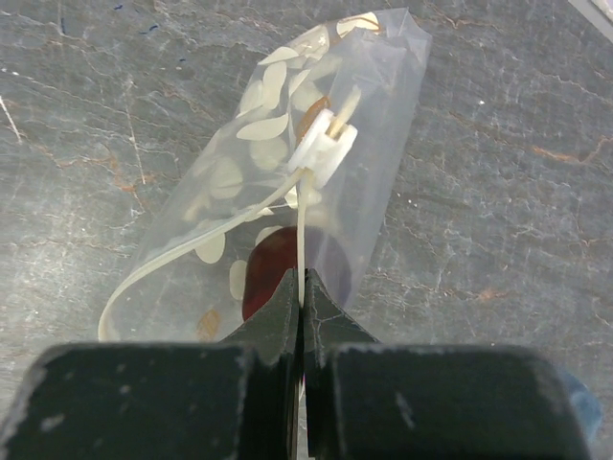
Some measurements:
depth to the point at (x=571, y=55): 0.415 m
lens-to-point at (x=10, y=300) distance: 0.274 m
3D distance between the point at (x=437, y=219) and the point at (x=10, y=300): 0.370 m
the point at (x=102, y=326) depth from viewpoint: 0.292 m
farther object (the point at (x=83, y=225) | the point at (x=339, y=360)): The point at (x=83, y=225)
